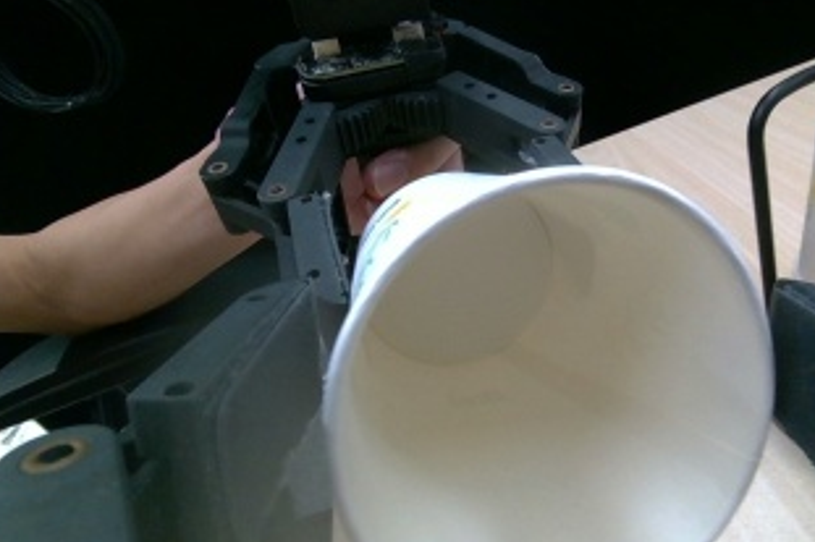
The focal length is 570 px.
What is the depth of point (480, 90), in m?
0.177
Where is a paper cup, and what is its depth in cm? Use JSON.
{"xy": [588, 281], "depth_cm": 12.6}
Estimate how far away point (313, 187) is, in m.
0.153
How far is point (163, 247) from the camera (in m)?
0.365
